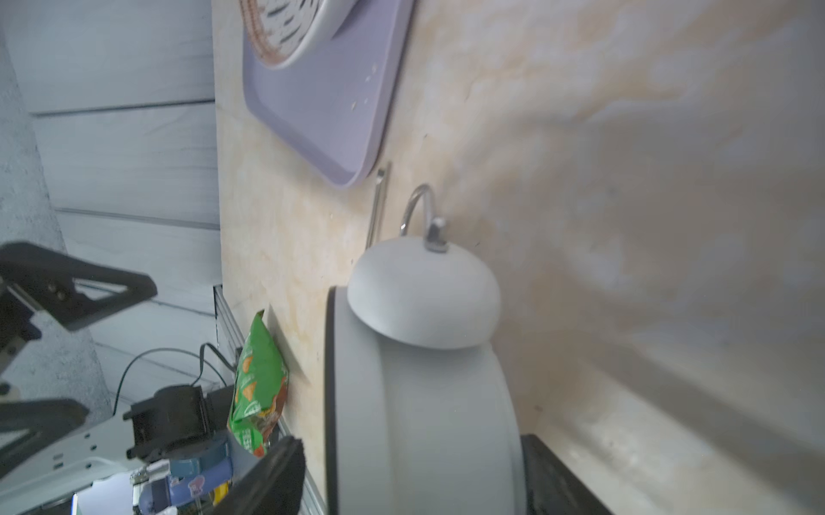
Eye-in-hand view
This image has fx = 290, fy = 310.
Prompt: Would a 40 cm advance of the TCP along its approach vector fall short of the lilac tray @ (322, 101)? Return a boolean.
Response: false

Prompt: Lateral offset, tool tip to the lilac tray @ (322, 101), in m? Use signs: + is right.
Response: -0.071

